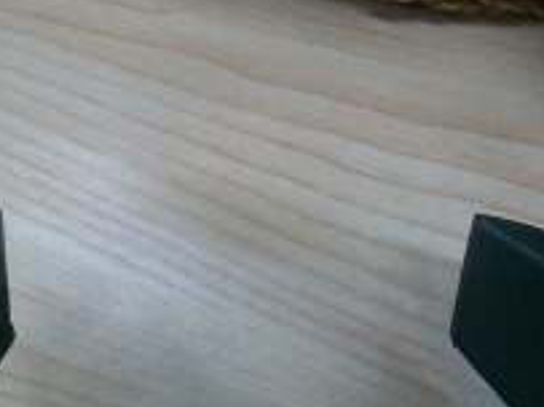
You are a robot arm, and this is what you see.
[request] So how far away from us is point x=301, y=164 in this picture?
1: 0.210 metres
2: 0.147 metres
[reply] 2
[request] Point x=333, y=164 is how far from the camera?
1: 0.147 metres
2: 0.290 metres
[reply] 1
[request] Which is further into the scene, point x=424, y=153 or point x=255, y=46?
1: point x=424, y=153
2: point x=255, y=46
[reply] 2
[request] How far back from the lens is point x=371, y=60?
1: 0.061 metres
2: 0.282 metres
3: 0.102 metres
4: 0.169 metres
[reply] 4
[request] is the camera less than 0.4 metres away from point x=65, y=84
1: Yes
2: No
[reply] 1
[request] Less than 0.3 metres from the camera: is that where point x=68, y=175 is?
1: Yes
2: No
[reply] 1
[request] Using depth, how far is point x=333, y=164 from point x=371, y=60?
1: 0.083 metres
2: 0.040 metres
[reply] 2
